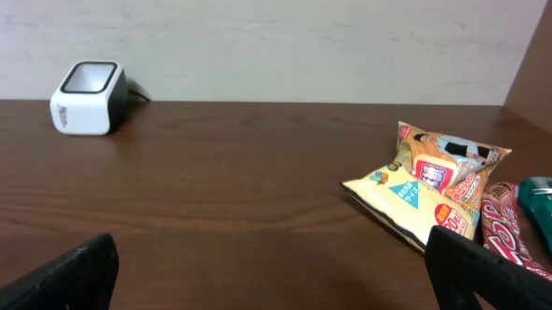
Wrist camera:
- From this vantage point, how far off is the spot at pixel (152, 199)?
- 358 mm
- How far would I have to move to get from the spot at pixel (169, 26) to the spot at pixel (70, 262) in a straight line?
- 536 mm
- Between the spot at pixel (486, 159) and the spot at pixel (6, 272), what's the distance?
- 515 mm
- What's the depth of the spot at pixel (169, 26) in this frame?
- 522 mm
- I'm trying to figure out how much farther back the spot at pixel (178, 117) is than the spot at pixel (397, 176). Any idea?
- 218 mm
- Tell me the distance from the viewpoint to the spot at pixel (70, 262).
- 70 mm
